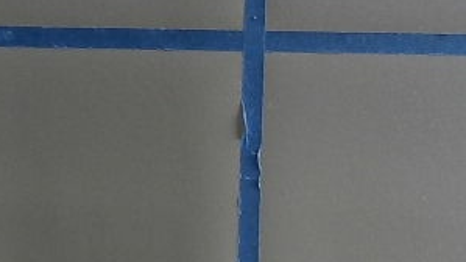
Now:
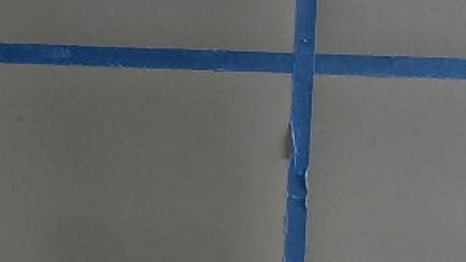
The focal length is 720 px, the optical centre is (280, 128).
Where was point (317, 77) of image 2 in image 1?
[268, 54]
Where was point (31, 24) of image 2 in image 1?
out of view
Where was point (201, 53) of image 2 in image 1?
[148, 32]
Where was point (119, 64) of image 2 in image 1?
[63, 45]
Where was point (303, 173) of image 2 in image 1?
[255, 154]
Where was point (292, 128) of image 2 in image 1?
[243, 107]
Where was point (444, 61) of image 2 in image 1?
[397, 36]
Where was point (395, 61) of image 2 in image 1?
[347, 37]
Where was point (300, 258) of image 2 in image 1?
[254, 240]
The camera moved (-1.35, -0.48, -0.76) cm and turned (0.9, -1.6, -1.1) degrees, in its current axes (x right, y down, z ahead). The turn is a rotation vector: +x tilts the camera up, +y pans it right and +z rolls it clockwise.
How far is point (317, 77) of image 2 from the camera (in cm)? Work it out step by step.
In image 1: (268, 54)
Lens distortion: small
Corrected for the turn = (268, 54) rotated by (-0.9, 1.6, 1.1) degrees = (289, 65)
Parallax in x = 289 − 317 = -28 px
Pixels from centre = 289 − 280 = 9 px
Depth = (focal length × move right − pixels from centre × move ahead) ÷ parallax = (720 × (-1.35) − 9 × (-0.76)) ÷ (-28) = (-972 − (-6.84)) ÷ (-28) = -965.16 ÷ (-28) = 34.5 cm
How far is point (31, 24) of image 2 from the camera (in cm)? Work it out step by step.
In image 1: out of view, so can't triangulate
Depth ≈ 35.6 cm
